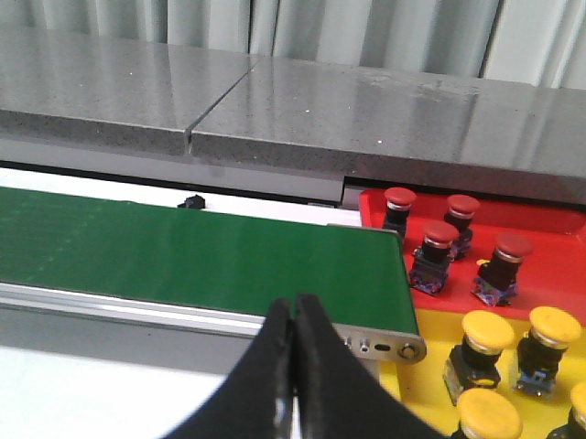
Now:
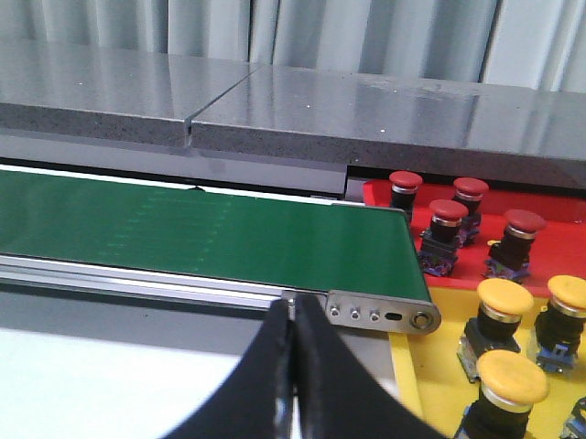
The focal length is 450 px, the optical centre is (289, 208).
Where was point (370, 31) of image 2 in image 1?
[371, 23]
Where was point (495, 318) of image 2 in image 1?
[478, 351]
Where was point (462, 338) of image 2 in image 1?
[448, 362]
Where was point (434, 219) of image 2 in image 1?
[426, 240]
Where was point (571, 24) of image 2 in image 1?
[574, 20]
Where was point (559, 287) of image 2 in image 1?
[540, 320]
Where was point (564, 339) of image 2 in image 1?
[543, 367]
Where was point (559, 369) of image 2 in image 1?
[538, 393]
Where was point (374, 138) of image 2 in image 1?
[370, 151]
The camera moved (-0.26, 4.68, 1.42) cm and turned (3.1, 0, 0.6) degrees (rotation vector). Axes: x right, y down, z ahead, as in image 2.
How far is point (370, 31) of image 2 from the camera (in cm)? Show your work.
Match in image 1: (371, 23)
Lens distortion: small
Corrected for the turn = (371, 23) rotated by (-3.1, 0, -0.6) degrees = (368, 50)
Shift in y = 50 - 31 = 19 px
Pixels from centre = 50 - 208 = -158 px
Depth = (focal length × move down - pixels from centre × move ahead) / shift = (450 × 4.68 - (-158) × 1.42) / 19 = (2106 - (-224.36)) / 19 = 2330.36 / 19 = 122.7 cm
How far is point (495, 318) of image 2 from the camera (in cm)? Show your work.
Match in image 1: (478, 351)
Lens distortion: small
Corrected for the turn = (478, 351) rotated by (-3.1, 0, -0.6) degrees = (483, 376)
Shift in y = 376 - 318 = 58 px
Pixels from centre = 376 - 208 = 168 px
Depth = (focal length × move down - pixels from centre × move ahead) / shift = (450 × 4.68 - 168 × 1.42) / 58 = (2106 - 238.56) / 58 = 1867.44 / 58 = 32.2 cm
